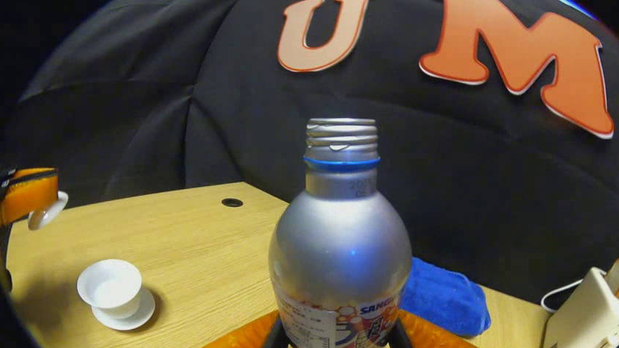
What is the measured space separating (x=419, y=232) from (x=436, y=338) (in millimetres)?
331

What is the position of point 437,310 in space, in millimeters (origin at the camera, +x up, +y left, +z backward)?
(-194, -164, -223)

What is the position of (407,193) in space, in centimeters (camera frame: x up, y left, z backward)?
(-3.5, -16.8, -38.0)

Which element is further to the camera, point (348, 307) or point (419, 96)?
point (419, 96)

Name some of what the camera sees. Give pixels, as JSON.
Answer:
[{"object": "lid", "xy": [47, 210]}, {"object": "open white teacup", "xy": [110, 285]}, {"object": "uncapped silver water bottle", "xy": [338, 251]}, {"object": "white toaster", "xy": [587, 324]}, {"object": "folded blue cloth", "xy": [448, 299]}]

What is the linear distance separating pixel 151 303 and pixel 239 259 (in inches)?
6.68

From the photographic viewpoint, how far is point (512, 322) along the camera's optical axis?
0.199 metres

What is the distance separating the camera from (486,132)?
0.896ft

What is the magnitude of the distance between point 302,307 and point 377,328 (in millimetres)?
36

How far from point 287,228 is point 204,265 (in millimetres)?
306

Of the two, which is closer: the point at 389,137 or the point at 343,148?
the point at 343,148

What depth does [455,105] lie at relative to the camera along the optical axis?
0.298m

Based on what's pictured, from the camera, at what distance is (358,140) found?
7.6 cm

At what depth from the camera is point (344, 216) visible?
0.076 m

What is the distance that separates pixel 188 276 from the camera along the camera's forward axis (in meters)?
0.279

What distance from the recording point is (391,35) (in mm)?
334

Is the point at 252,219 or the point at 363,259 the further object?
the point at 252,219

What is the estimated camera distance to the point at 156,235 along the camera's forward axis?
0.369 meters
